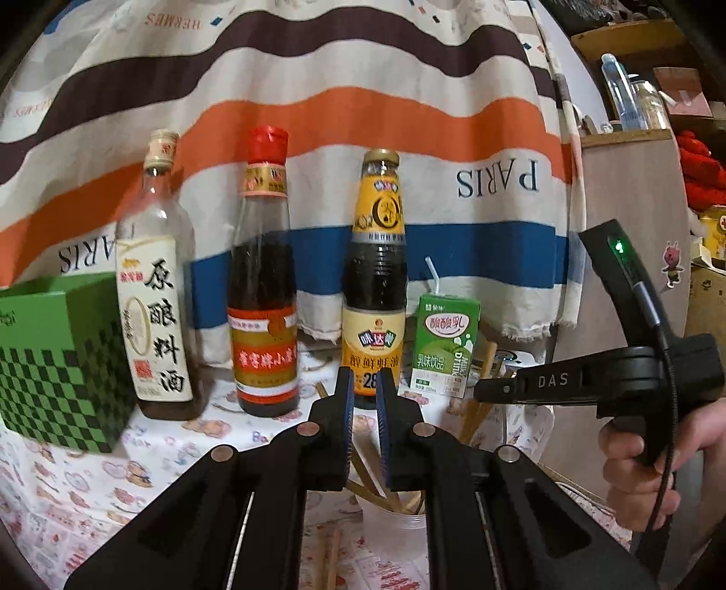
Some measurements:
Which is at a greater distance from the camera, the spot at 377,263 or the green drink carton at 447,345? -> The green drink carton at 447,345.
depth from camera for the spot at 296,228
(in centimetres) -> It's about 26.8 centimetres away.
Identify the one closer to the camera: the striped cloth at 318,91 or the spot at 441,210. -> It looks like the striped cloth at 318,91 is nearer.
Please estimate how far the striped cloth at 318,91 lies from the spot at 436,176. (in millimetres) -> Around 161 millimetres.
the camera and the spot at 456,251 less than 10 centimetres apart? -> No
